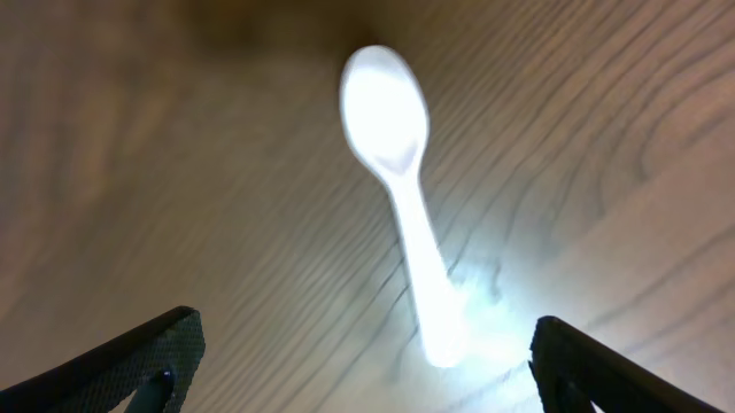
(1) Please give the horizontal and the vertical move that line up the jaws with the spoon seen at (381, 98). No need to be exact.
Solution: Just 0 inches to the right and 2 inches up.
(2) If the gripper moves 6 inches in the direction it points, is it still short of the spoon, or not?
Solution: no
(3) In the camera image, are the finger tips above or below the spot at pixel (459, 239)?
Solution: In the camera image, the finger tips are below the spot at pixel (459, 239).
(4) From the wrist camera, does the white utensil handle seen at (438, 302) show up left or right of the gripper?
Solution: Right.
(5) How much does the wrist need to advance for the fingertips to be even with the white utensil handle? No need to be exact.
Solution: Approx. 3 inches.
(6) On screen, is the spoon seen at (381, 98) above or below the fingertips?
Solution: The spoon seen at (381, 98) appears above the fingertips in the image.
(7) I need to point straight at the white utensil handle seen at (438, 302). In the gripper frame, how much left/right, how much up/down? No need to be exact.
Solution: The alignment correction needed for the white utensil handle seen at (438, 302) in gripper coordinates is 1 inch to the right and 2 inches down.
